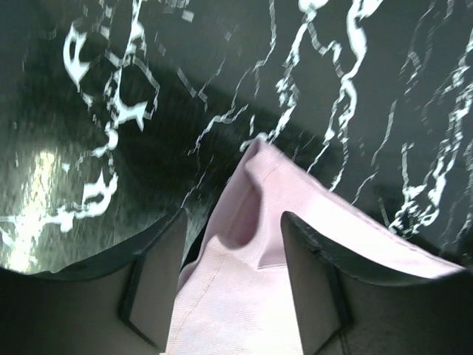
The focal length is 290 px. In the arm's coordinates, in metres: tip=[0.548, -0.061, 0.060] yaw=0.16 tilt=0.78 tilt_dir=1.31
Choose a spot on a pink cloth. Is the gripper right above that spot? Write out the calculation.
Pink cloth: pixel (233, 306)
Where the gripper would land: (209, 198)
Gap right in the picture ≈ 0.019 m
Gap up in the picture ≈ -0.083 m
Picture right, in the arm's axes = (cos(yaw), sin(yaw)) = (cos(0.16), sin(0.16)) = (0.987, 0.159)
Picture up, in the arm's axes = (-sin(yaw), cos(yaw)) = (-0.159, 0.987)
Move = gap right × picture right + gap up × picture up = 0.019 × (0.987, 0.159) + (-0.083) × (-0.159, 0.987) = (0.032, -0.079) m
New position = tip + move = (0.548, -0.061) + (0.032, -0.079) = (0.580, -0.140) m
Distance to move = √(0.032² + (-0.079)²) = 0.085 m
Lined up (within 0.02 m)? 0.085 ≥ 0.02, so no
